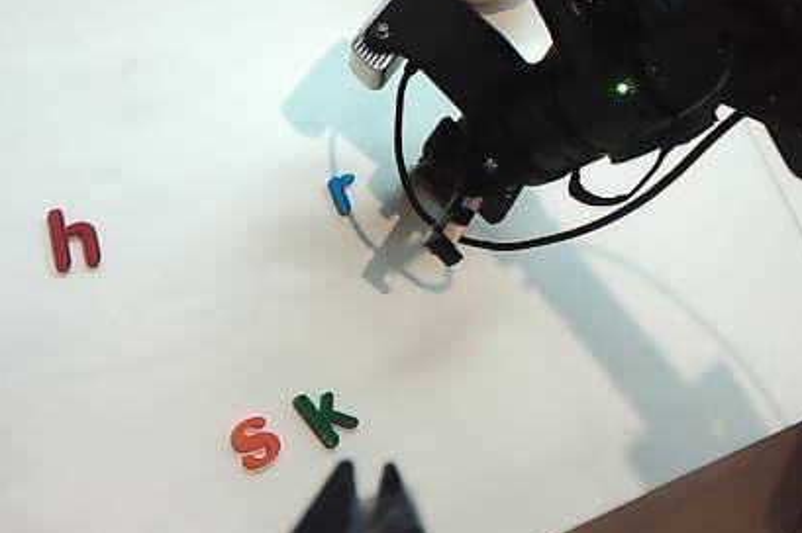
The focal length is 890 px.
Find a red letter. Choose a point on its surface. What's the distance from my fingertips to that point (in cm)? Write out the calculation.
Where the fingertips would meet: at (365, 496), depth ≈ 9.5 cm
Red letter: at (259, 445), depth ≈ 43.8 cm
Ahead = object depth − fingertip depth = 43.8 − 9.5 = 34.3 cm
Right of the fingertips ≈ -8.5 cm
Down from the fingertips ≈ 11.2 cm
Total distance = √(ahead² + right² + down²) = √(34.3² + (-8.5)² + 11.2²) = 37.1 cm
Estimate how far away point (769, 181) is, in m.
0.69
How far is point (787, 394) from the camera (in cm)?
60.1
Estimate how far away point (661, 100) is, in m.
0.37
